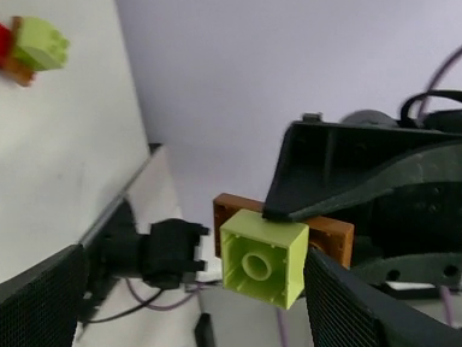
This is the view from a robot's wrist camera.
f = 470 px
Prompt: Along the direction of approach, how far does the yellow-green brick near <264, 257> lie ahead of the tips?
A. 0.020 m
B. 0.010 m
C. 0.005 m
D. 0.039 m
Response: A. 0.020 m

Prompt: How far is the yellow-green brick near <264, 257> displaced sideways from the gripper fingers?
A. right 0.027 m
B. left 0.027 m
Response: A. right 0.027 m

